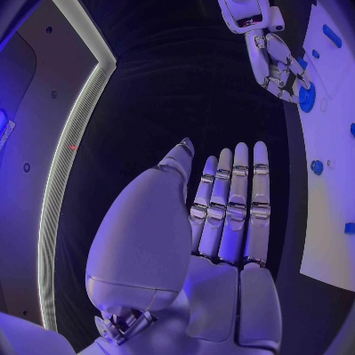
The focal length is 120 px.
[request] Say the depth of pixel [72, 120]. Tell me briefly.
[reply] It's 1043 millimetres away.
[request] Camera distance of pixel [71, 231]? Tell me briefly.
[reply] The camera is 853 millimetres from pixel [71, 231].
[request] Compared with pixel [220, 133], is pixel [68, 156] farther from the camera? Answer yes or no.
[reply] yes
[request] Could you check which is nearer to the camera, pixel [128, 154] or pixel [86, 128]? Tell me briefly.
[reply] Pixel [128, 154], it seems.
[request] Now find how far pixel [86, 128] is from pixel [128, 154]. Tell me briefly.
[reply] They're about 836 millimetres apart.
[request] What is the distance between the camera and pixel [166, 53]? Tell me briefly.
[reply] Roughly 1051 millimetres.
